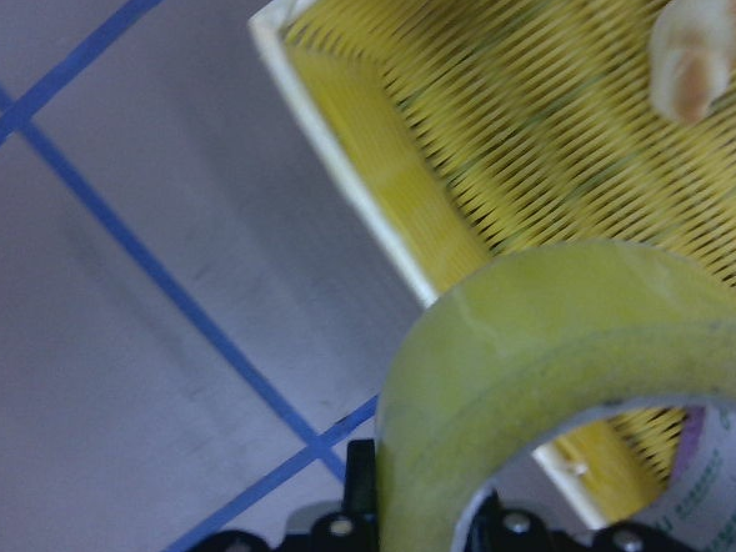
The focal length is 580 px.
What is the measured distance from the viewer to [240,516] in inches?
13.79

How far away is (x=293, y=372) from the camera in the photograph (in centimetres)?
32.6

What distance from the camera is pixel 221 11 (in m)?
0.28

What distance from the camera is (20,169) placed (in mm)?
297

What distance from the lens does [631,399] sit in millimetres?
103

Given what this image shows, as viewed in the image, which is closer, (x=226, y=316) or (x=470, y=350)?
(x=470, y=350)

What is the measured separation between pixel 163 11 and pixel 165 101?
4.2 cm

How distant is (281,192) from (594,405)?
22.4 cm

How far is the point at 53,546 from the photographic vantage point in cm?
35.7

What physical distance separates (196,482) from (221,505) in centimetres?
2.1

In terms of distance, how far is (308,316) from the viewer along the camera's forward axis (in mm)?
318

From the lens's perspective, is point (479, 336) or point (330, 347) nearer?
point (479, 336)

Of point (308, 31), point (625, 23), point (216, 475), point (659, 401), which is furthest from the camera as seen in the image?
point (216, 475)

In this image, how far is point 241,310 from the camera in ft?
1.04

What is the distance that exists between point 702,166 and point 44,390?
374 millimetres

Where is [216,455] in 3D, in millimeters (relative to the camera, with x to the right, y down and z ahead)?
(-88, 105, 340)

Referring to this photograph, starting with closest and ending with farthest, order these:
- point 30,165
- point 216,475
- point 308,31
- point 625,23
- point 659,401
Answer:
1. point 659,401
2. point 308,31
3. point 625,23
4. point 30,165
5. point 216,475

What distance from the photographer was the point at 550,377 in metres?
0.10

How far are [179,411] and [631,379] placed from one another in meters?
0.28

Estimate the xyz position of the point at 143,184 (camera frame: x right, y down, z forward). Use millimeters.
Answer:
(-116, -47, 299)

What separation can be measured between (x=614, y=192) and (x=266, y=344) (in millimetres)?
200

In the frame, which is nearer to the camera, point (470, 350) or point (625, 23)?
point (470, 350)

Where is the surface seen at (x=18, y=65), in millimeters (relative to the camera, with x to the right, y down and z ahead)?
(-173, -104, 284)
